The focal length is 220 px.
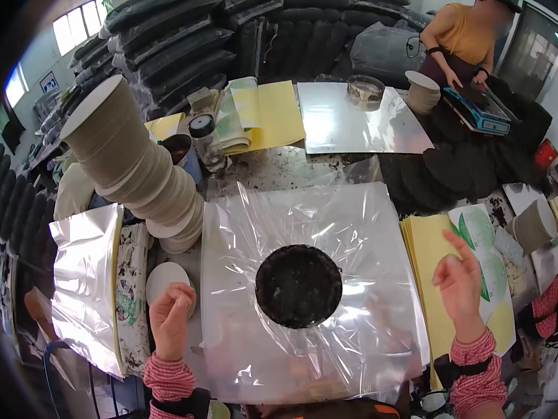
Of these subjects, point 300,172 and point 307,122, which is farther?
point 307,122

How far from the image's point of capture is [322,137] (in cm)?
68.3

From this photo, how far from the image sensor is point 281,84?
0.911 meters

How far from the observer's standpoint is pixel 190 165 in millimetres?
587

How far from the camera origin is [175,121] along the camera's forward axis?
0.728m

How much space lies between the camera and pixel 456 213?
19.08 inches

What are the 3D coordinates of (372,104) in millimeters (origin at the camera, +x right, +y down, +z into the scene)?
(397, -473, 811)

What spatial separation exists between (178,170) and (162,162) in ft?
0.280

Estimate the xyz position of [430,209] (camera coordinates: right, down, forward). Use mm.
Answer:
(458, -3, 537)

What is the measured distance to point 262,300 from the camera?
0.395 metres

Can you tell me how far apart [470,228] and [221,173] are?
0.805 m

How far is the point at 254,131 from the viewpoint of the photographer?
71.2 cm

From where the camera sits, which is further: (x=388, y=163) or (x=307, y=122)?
(x=307, y=122)

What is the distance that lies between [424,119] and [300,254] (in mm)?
801

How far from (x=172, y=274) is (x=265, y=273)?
9.98 inches

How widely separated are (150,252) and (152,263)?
0.047 meters

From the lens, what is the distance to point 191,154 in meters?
0.581

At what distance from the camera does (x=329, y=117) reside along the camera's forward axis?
762mm

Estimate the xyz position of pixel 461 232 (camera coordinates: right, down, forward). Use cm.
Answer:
(51.7, 6.3, 44.9)

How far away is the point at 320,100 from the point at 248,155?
41.9 centimetres
